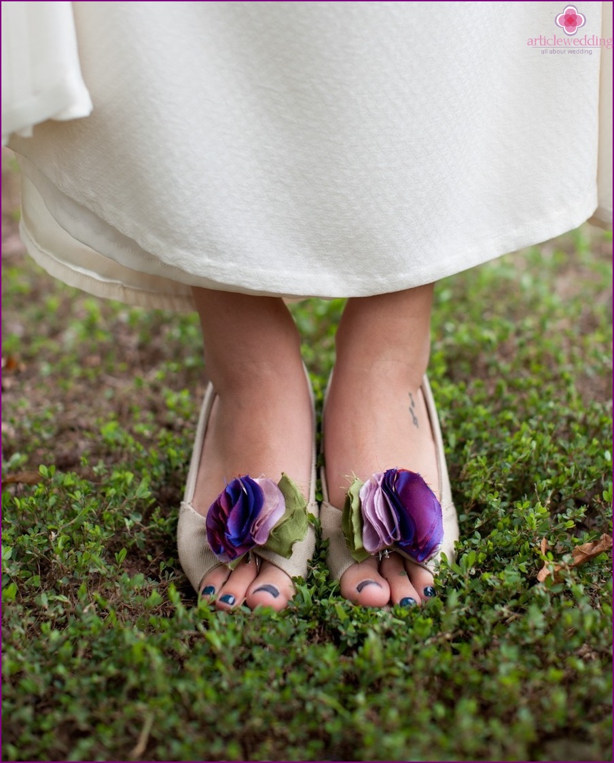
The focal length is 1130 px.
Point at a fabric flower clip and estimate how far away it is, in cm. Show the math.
Location: (256, 518)
Edges: (206, 535), (305, 501)
Size in the image = √((305 − 206)² + (535 − 501)²) = 105 px
Real size ≈ 7.0 cm
Distance = focal length × real size ÷ size in the image = 1130 × 7.0 ÷ 105 = 75.3 cm
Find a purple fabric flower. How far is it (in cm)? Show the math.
Location: (401, 514)
Edges: (372, 477), (432, 556)
Size in the image = √((432 − 372)² + (556 − 477)²) = 99 px
Real size ≈ 6.6 cm
Distance = focal length × real size ÷ size in the image = 1130 × 6.6 ÷ 99 = 75.3 cm
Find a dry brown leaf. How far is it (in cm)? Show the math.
Location: (576, 556)
Edges: (537, 573), (611, 541)
Size in the image = √((611 − 537)² + (573 − 541)²) = 81 px
Real size ≈ 5.5 cm
Distance = focal length × real size ÷ size in the image = 1130 × 5.5 ÷ 81 = 76.7 cm
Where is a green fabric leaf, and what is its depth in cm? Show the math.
Location: (289, 520)
Edges: (283, 556), (295, 484)
Size in the image = √((295 − 283)² + (556 − 484)²) = 73 px
Real size ≈ 4.9 cm
Distance = focal length × real size ÷ size in the image = 1130 × 4.9 ÷ 73 = 75.8 cm
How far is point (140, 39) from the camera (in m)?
0.680
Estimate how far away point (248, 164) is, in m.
0.717
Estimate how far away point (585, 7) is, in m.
0.763
